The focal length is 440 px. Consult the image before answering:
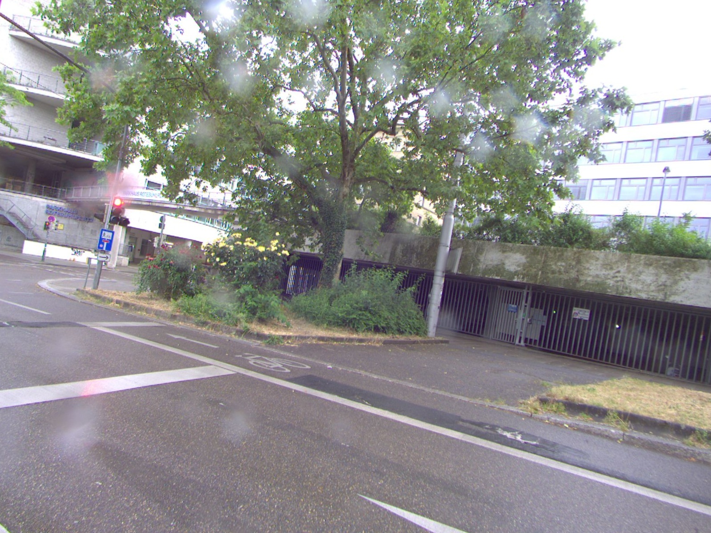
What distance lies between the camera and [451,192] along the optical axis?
424 inches

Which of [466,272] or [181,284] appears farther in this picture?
[466,272]

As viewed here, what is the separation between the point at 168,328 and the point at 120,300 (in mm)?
3510

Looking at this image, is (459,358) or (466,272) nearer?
(459,358)

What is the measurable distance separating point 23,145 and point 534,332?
132 ft

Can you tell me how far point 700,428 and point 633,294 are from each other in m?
11.2

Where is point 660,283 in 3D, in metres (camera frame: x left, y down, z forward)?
(-10.42, 0.58, 15.68)

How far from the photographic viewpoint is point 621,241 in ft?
56.6

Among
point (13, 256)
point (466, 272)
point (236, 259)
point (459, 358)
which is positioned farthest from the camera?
point (13, 256)

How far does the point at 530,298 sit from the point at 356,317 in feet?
45.9

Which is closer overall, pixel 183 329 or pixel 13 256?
pixel 183 329

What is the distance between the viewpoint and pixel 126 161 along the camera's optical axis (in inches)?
629

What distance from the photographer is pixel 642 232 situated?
16946mm

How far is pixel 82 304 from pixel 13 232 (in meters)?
32.5

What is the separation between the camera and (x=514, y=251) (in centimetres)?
1876

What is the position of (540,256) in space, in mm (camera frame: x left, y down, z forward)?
(-7405, -368, 18121)

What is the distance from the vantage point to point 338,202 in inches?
644

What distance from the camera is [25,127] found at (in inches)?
1433

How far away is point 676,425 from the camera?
612 centimetres

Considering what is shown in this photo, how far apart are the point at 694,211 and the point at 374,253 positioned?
40.3 metres

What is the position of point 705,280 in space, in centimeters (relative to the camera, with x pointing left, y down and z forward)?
(-1143, 46, 1505)

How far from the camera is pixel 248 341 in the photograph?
9.24 metres

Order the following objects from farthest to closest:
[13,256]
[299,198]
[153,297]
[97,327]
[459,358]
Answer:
[13,256]
[299,198]
[153,297]
[459,358]
[97,327]
